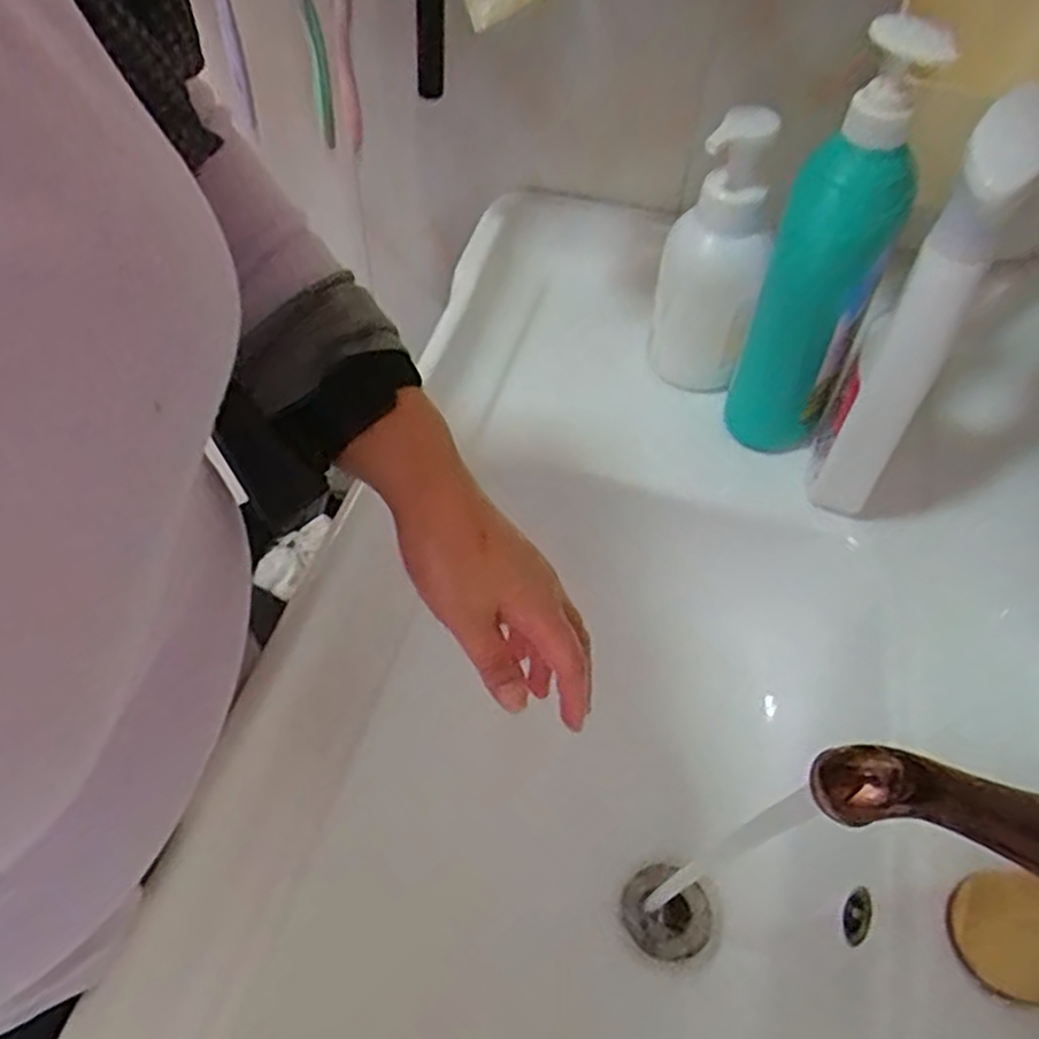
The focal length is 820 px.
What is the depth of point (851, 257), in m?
0.508
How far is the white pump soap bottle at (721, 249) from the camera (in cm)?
58.2
